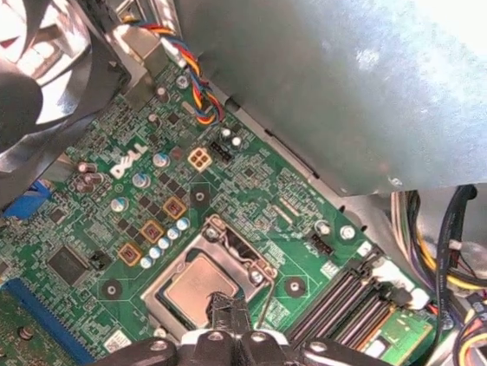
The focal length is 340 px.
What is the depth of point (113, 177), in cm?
21.1
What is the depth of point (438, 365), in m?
0.199
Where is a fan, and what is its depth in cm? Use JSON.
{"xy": [4, 122], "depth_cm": 11.6}
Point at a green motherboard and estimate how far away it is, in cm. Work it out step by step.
Location: (87, 256)
Endpoints: (80, 344), (271, 147)
Size in the image = √((271 − 80)² + (344 − 147)²) = 274 px
Physical size ≈ 16.4 cm
Distance from the camera = focal length × physical size ÷ size in the image = 340 × 16.4 ÷ 274 = 20.4 cm
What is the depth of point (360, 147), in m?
0.137
